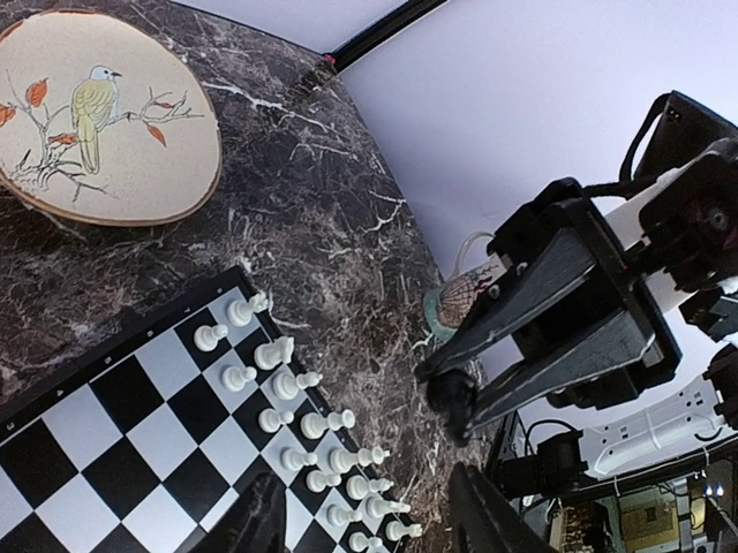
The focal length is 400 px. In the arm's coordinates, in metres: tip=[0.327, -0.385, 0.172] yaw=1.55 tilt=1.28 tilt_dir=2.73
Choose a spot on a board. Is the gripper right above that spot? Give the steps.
Board: pixel (127, 457)
Where the gripper would land: (150, 493)
Offset right in the picture ~ -0.015 m
Offset up in the picture ~ 0.015 m
Picture right, in the arm's axes = (cos(yaw), sin(yaw)) = (cos(1.55), sin(1.55)) = (0.021, 1.000)
Picture up, in the arm's axes = (-sin(yaw), cos(yaw)) = (-1.000, 0.021)
Move = offset right * picture right + offset up * picture up = -0.015 * (0.021, 1.000) + 0.015 * (-1.000, 0.021) = (-0.015, -0.015) m
New position = tip + move = (0.327, -0.385) + (-0.015, -0.015) = (0.312, -0.400) m
Distance to move = sqrt((-0.015)**2 + (-0.015)**2) = 0.021 m
Lined up (within 0.02 m)? 0.021 >= 0.02, so no
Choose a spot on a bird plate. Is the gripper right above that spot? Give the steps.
Bird plate: pixel (111, 137)
Where the gripper would land: (150, 493)
Offset right in the picture ~ -0.102 m
Offset up in the picture ~ 0.202 m
Picture right, in the arm's axes = (cos(yaw), sin(yaw)) = (cos(1.55), sin(1.55)) = (0.021, 1.000)
Picture up, in the arm's axes = (-sin(yaw), cos(yaw)) = (-1.000, 0.021)
Move = offset right * picture right + offset up * picture up = -0.102 * (0.021, 1.000) + 0.202 * (-1.000, 0.021) = (-0.204, -0.098) m
New position = tip + move = (0.327, -0.385) + (-0.204, -0.098) = (0.123, -0.483) m
Distance to move = sqrt((-0.204)**2 + (-0.098)**2) = 0.226 m
Lined up (within 0.02 m)? 0.226 >= 0.02, so no
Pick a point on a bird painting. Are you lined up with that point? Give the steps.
Bird painting: pixel (96, 95)
Where the gripper would land: (150, 493)
Offset right in the picture ~ -0.134 m
Offset up in the picture ~ 0.227 m
Picture right, in the arm's axes = (cos(yaw), sin(yaw)) = (cos(1.55), sin(1.55)) = (0.021, 1.000)
Picture up, in the arm's axes = (-sin(yaw), cos(yaw)) = (-1.000, 0.021)
Move = offset right * picture right + offset up * picture up = -0.134 * (0.021, 1.000) + 0.227 * (-1.000, 0.021) = (-0.230, -0.129) m
New position = tip + move = (0.327, -0.385) + (-0.230, -0.129) = (0.097, -0.514) m
Distance to move = sqrt((-0.230)**2 + (-0.129)**2) = 0.264 m
Lined up (within 0.02 m)? 0.264 >= 0.02, so no
